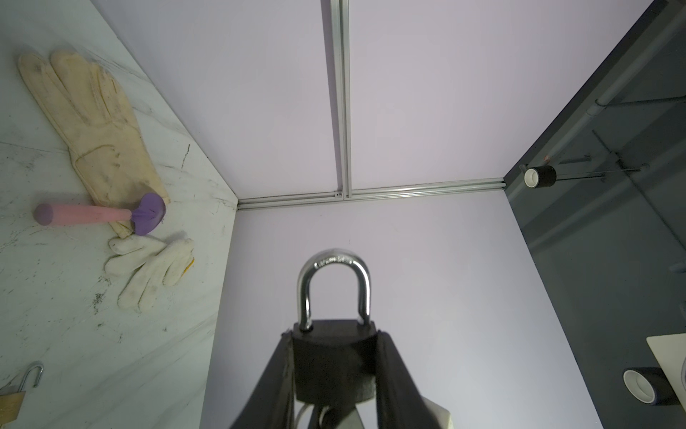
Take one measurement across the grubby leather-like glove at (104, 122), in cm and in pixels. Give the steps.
Physical size ≈ 12.2 cm
Opposite edges: (66, 145), (132, 107)
Size in pixels = √((132 − 66)² + (145 − 107)²) = 76 px
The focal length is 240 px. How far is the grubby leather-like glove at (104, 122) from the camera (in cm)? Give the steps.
Distance = focal length × physical size / size in pixels = 240 × 12.2 / 76 = 38.5 cm
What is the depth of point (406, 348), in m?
0.67
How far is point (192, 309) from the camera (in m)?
0.56
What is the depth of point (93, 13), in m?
0.37
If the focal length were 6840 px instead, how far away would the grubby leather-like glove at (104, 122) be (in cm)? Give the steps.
Distance = focal length × physical size / size in pixels = 6840 × 12.2 / 76 = 1098.0 cm
